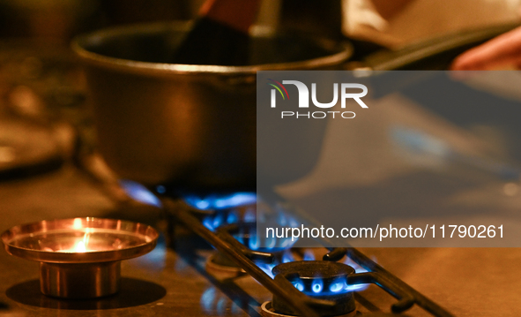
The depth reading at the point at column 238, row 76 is 0.660 m.
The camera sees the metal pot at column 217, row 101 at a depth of 0.673 m.
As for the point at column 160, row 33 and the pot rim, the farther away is the point at column 160, row 33.
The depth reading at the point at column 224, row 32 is 0.766 m.
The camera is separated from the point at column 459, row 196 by 0.780 m.
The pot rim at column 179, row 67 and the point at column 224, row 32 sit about 0.113 m from each other.
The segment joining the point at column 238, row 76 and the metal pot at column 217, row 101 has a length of 0.026 m.
